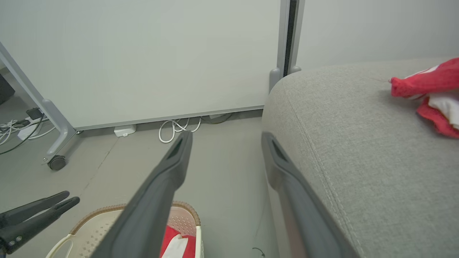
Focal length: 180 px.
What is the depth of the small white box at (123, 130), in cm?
83.1
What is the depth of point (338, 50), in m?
0.625
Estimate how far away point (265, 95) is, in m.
0.740
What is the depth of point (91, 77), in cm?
64.9
